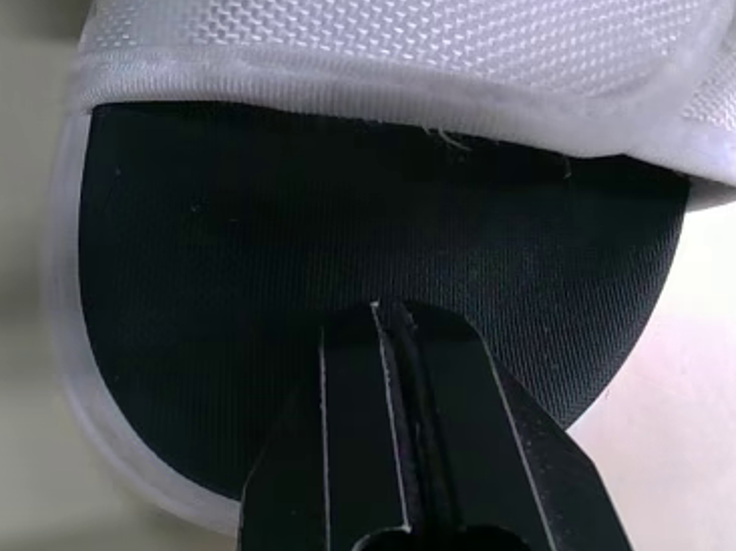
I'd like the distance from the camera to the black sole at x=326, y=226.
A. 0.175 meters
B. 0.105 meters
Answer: B
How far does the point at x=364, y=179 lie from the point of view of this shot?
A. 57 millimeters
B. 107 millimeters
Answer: B
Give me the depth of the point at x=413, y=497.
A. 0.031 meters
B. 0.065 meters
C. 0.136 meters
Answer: B
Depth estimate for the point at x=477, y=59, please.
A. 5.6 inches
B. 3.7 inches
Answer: B
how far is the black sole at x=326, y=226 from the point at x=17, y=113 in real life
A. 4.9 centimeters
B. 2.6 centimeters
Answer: A
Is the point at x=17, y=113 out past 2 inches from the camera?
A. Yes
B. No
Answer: A
